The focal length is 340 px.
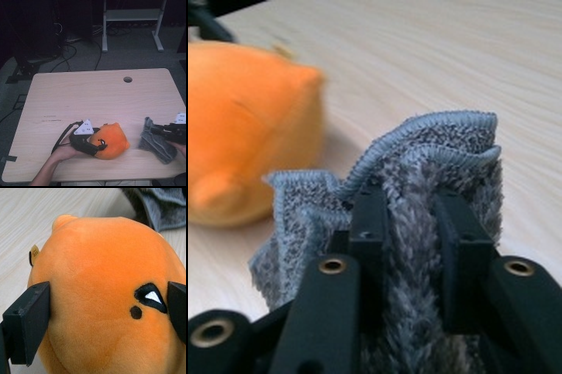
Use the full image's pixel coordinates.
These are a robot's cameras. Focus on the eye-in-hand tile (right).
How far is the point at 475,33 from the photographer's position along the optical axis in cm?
39.5

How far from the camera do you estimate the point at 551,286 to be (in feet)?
0.20

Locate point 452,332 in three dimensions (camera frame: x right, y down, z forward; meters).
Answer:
(0.017, 0.033, 0.076)

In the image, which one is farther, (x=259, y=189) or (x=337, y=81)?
(x=337, y=81)

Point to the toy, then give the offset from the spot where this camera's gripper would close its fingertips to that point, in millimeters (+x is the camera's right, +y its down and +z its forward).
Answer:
[219, 123], offset (-91, -41, 69)

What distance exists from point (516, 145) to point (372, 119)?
119mm

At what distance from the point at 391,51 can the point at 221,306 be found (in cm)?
31.4

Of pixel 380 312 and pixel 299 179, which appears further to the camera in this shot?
pixel 299 179

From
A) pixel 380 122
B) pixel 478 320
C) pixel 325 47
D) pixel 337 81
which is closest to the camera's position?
pixel 478 320

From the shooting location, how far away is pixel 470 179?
0.10 meters

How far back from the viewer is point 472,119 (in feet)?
0.34

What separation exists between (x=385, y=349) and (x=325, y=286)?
2.4 cm

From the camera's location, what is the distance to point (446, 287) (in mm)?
77

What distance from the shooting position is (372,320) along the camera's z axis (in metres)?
0.07

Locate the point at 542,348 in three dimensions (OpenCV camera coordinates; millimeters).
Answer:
(23, 23, 47)

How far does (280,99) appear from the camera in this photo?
190mm

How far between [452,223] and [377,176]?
2.8 cm

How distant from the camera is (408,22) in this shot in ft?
1.45

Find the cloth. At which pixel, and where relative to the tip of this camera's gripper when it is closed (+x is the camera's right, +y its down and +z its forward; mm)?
(431, 141), offset (9, -20, -13)
